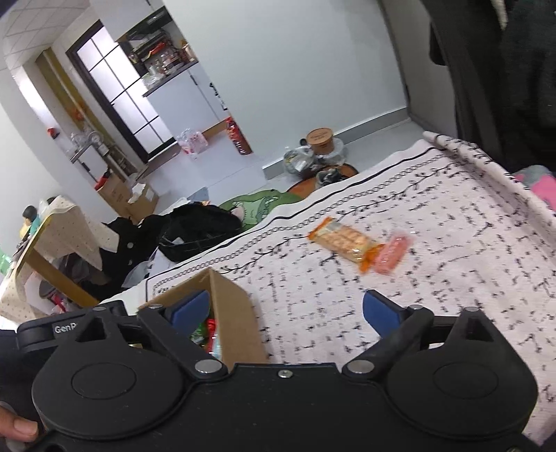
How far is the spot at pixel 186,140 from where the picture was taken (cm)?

205.8 centimeters

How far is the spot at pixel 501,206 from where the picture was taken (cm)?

25.4 centimeters

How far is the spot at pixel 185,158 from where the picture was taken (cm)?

227.9 centimeters

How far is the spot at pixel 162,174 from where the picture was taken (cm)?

230.2 centimeters

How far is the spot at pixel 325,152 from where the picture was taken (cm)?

118.7 centimeters

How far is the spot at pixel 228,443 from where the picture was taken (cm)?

3.4 centimeters

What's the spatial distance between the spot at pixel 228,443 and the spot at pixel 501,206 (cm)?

37.3 centimeters

